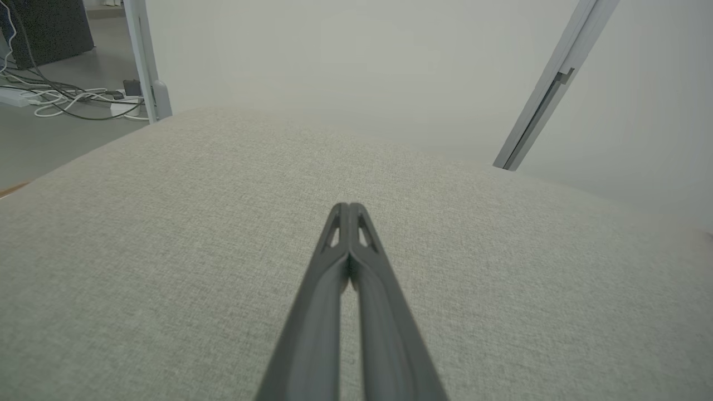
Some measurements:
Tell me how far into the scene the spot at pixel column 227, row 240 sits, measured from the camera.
~21.4cm
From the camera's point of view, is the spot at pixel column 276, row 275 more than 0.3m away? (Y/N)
N
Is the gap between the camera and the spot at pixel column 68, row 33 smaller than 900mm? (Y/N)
N
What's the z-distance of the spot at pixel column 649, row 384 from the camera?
~17.5cm
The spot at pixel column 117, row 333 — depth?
~15.2cm
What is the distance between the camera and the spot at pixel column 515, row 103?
~63.4cm
